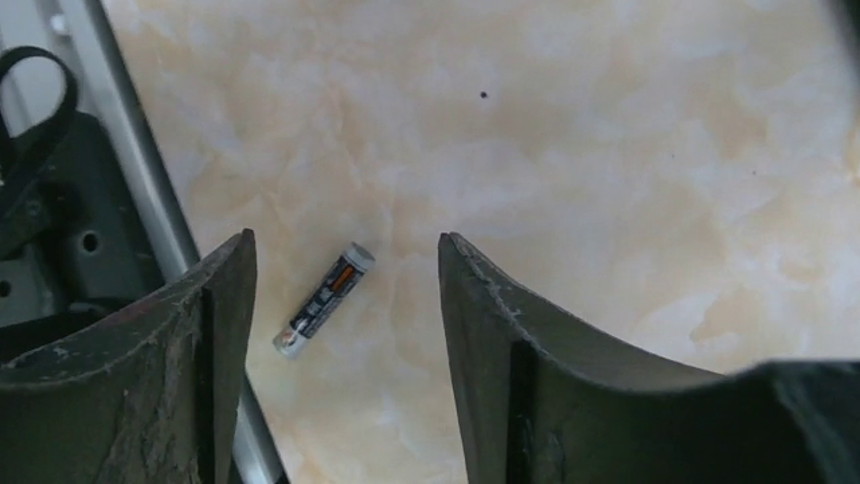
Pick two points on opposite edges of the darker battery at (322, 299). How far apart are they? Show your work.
Actual size ≈ 4.5 cm
Endpoints: (280, 351), (364, 250)
Apparent size = √((364 - 280)² + (351 - 250)²) = 131 px
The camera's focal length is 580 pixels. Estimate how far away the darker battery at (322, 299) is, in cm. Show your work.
Depth = focal length × actual size / apparent size = 580 × 4.5 / 131 = 19.9 cm
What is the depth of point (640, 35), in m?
0.174
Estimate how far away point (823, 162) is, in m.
0.160
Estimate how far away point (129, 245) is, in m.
0.201
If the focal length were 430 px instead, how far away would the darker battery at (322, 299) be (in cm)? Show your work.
Depth = focal length × actual size / apparent size = 430 × 4.5 / 131 = 14.8 cm
